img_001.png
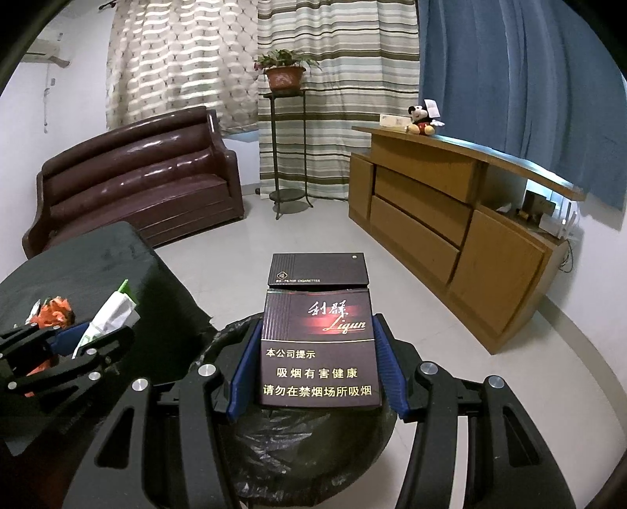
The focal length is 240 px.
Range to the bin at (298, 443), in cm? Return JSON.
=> {"estimate_cm": 23.8}
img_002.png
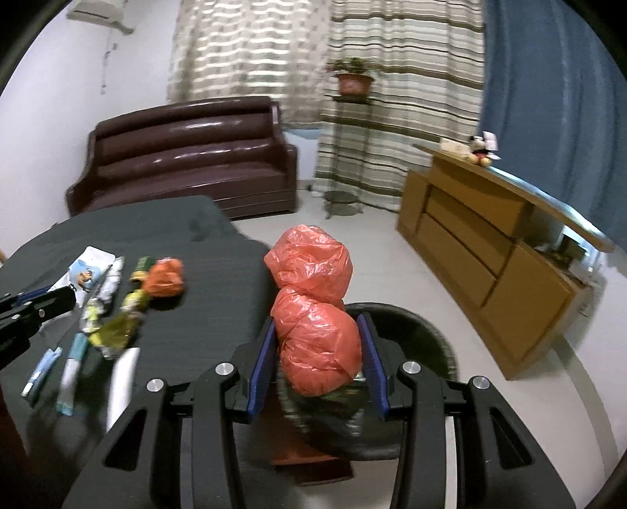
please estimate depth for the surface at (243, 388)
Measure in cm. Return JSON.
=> {"estimate_cm": 6.8}
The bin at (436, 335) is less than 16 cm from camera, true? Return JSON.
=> {"estimate": false}
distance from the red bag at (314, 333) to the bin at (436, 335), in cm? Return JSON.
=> {"estimate_cm": 27.9}
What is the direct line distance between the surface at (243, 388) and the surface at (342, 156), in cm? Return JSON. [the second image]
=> {"estimate_cm": 207.5}
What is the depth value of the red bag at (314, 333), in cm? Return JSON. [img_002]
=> {"estimate_cm": 9.8}
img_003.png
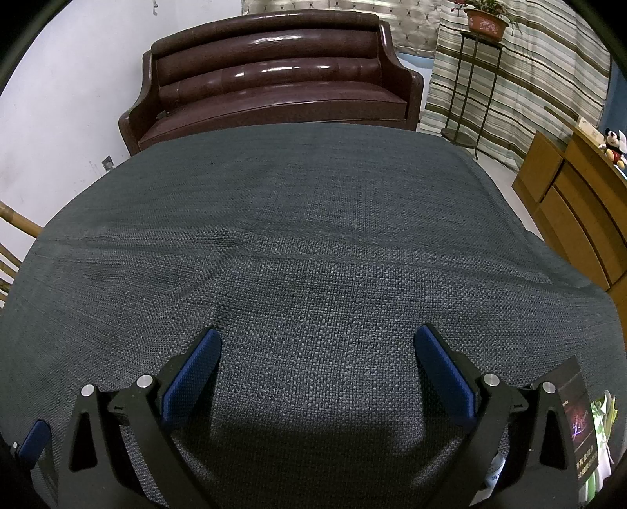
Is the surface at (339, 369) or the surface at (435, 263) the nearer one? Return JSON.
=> {"estimate": "surface at (339, 369)"}
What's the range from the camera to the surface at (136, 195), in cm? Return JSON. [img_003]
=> {"estimate_cm": 21.2}
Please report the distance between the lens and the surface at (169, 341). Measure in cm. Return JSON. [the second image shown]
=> {"estimate_cm": 17.6}
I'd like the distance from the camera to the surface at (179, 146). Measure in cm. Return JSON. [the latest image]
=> {"estimate_cm": 28.6}
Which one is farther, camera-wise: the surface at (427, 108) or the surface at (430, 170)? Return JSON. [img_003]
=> {"estimate": "surface at (427, 108)"}
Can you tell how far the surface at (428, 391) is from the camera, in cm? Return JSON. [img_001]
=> {"estimate_cm": 6.5}
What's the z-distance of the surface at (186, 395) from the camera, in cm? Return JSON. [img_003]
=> {"estimate_cm": 6.7}
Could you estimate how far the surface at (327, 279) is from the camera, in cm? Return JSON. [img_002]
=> {"estimate_cm": 11.2}
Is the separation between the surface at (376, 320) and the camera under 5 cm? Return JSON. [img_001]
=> {"estimate": false}
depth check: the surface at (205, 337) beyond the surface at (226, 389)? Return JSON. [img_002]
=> {"estimate": true}
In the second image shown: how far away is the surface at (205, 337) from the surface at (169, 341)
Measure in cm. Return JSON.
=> {"estimate_cm": 3.6}
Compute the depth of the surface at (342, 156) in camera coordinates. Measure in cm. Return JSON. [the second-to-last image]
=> {"estimate_cm": 190.2}
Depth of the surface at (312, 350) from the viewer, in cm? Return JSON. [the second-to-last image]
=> {"estimate_cm": 9.6}
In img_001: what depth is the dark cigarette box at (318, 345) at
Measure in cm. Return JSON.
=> {"estimate_cm": 10.1}
